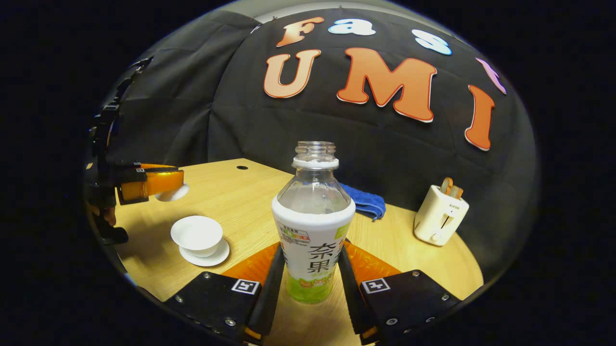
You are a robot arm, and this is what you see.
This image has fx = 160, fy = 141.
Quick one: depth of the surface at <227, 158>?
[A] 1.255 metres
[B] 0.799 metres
B

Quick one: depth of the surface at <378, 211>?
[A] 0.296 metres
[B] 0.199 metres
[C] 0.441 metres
C

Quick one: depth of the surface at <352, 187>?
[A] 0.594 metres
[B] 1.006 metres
A

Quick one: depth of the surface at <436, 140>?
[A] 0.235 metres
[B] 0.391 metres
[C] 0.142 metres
B

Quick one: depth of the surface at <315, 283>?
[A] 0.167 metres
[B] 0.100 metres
B

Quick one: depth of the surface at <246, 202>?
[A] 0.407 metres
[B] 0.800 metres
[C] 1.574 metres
A

